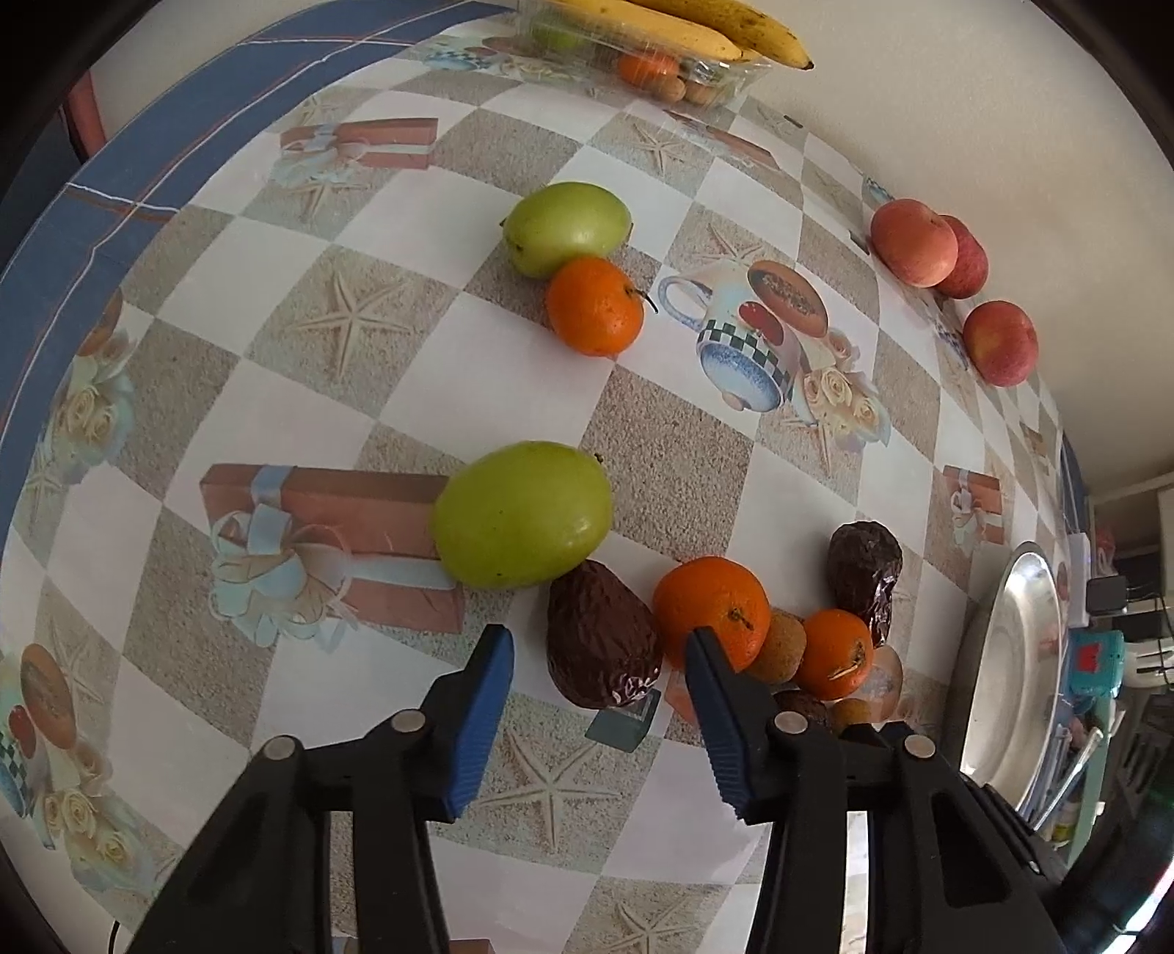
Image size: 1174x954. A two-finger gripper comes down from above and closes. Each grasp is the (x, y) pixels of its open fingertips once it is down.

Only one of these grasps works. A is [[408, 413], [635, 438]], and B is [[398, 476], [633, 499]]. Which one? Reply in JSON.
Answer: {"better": "B", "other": "slips"}

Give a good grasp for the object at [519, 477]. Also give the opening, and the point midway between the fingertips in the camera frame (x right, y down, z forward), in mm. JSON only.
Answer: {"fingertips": [[508, 431], [525, 625]], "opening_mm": 59, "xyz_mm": [-23, 3, 132]}

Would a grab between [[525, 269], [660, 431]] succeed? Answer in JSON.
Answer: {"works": false, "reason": "finger_hits_object"}

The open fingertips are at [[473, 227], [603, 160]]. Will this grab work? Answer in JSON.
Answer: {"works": false, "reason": "slips"}

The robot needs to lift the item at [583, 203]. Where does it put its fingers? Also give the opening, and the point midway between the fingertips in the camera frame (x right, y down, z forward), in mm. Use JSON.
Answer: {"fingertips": [[496, 332], [637, 228]], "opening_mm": 86, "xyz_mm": [-7, -93, 153]}

